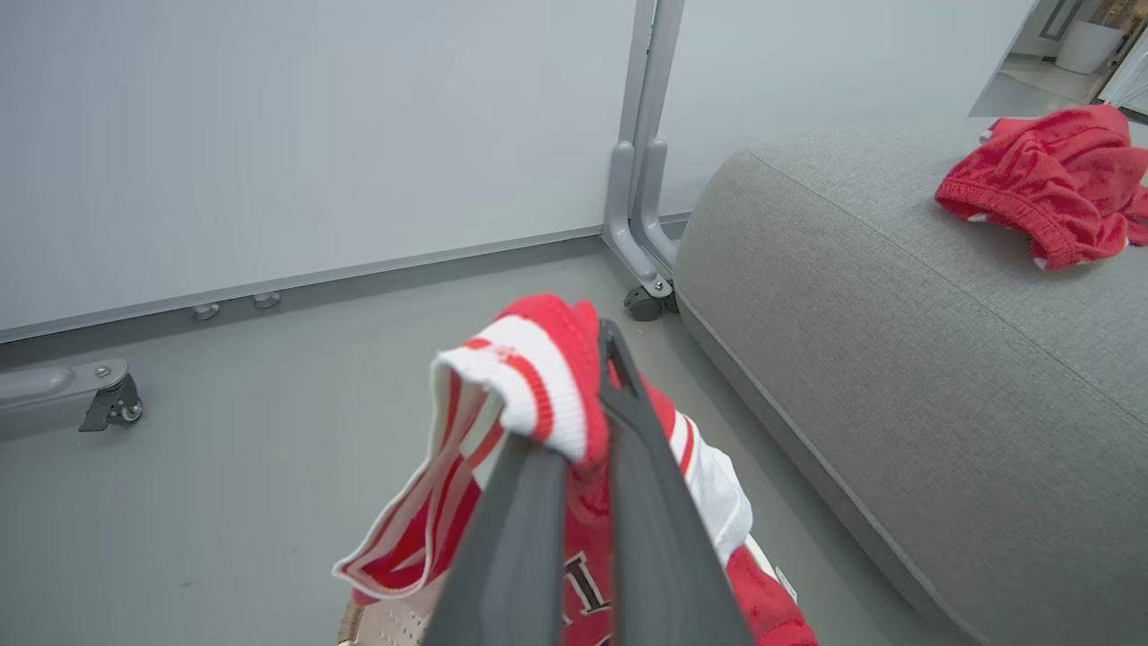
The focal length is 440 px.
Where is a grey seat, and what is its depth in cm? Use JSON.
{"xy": [934, 366], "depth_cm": 33.8}
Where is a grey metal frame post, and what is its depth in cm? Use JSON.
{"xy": [635, 236], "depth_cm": 83.6}
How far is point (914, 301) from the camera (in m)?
0.355
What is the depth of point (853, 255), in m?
0.398
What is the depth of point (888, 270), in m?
0.374
